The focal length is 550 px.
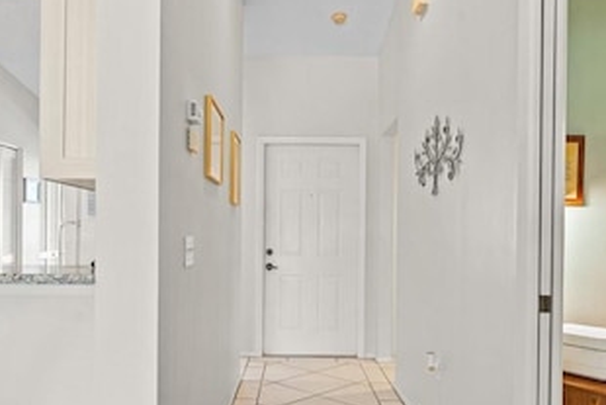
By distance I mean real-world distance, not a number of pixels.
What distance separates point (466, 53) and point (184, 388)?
6.02 feet

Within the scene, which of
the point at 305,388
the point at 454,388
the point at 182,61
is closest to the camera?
the point at 182,61

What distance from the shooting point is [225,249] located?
129 inches

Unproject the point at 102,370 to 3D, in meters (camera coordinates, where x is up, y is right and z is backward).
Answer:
(-0.50, -0.60, -1.60)

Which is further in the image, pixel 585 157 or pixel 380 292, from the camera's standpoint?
pixel 380 292

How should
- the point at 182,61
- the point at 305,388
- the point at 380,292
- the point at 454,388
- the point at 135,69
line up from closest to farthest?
the point at 135,69 < the point at 182,61 < the point at 454,388 < the point at 305,388 < the point at 380,292

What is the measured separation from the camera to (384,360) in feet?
16.1

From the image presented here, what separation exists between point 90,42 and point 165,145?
1.80 ft

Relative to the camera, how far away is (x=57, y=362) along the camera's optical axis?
69.1 inches

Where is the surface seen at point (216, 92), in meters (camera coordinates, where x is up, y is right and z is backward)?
(0.56, -0.45, -2.89)

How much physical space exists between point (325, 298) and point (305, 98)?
1.85 metres

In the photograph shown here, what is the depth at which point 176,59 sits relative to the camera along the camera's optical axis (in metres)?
1.92

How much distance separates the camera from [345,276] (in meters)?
5.09

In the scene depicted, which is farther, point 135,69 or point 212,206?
point 212,206

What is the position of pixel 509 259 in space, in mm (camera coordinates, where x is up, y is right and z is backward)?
(-206, 727, -1948)

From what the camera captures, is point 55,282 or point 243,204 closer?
point 55,282

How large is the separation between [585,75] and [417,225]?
3.98 ft

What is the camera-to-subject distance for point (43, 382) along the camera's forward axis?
175cm

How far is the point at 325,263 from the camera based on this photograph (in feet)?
16.7

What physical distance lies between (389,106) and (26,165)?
3.93m

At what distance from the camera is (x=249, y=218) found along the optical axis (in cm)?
504

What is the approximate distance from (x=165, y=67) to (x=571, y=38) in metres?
2.18

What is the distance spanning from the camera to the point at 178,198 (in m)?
1.96
